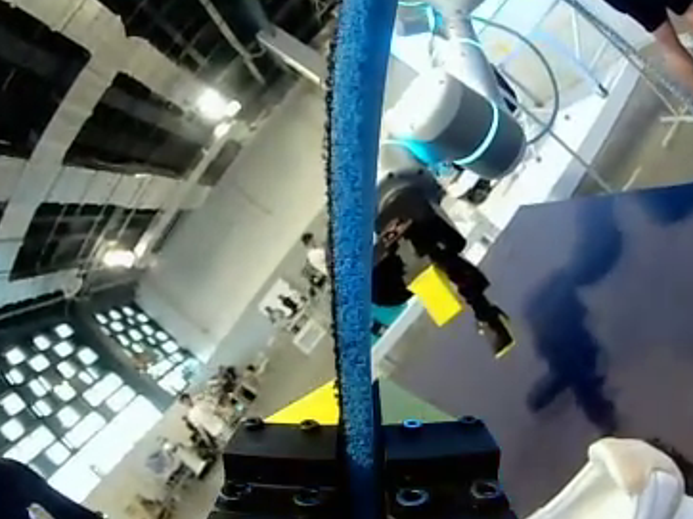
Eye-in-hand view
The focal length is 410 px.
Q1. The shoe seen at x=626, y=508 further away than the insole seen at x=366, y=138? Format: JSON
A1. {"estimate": true}

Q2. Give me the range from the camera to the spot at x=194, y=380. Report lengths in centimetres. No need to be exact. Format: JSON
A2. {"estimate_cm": 822}

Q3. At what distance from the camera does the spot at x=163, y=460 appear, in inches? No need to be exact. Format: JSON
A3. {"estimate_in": 271}

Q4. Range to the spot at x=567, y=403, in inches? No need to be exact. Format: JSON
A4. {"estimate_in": 16}

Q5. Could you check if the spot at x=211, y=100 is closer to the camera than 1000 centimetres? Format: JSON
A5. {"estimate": true}

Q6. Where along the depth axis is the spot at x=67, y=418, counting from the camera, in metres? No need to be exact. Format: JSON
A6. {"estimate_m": 6.16}

